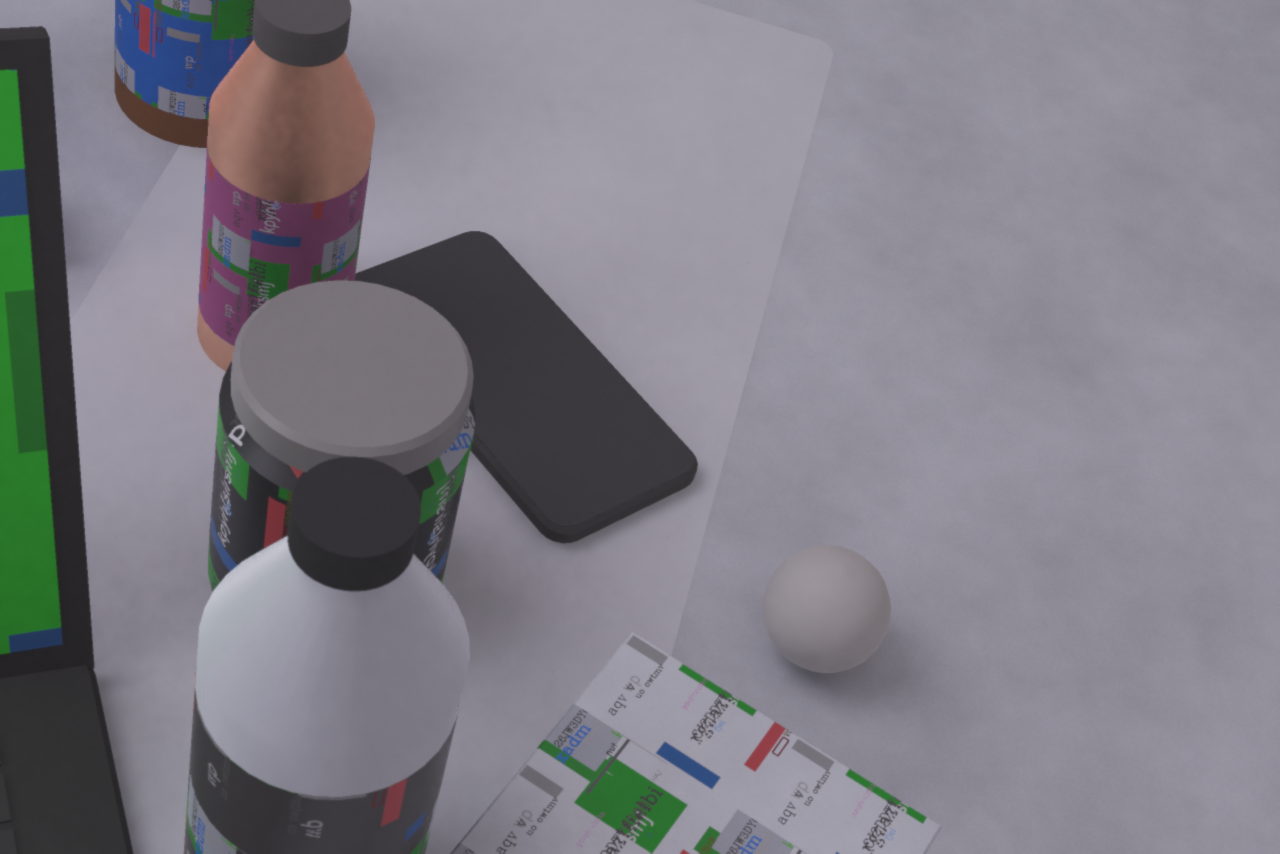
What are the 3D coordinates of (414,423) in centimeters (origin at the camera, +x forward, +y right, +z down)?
(59.2, -6.5, -0.1)

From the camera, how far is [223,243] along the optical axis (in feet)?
2.262

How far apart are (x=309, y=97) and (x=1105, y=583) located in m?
0.335

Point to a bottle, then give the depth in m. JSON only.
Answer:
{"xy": [282, 168], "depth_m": 0.656}

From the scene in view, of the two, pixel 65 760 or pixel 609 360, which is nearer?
pixel 65 760

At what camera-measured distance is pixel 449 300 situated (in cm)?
76.6

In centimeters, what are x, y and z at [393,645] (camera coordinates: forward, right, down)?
(48.8, -5.9, 5.2)

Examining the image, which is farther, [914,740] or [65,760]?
[914,740]

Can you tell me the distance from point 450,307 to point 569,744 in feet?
0.717

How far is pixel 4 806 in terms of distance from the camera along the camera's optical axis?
589 millimetres

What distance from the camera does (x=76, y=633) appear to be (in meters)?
0.620

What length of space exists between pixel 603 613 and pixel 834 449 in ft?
0.409

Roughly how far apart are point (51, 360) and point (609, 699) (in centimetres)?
19.0

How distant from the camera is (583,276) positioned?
80.1cm

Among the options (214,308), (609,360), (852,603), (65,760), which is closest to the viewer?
(65,760)

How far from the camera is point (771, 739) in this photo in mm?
618

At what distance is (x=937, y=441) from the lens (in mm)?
780

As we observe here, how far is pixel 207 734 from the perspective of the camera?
0.511 m
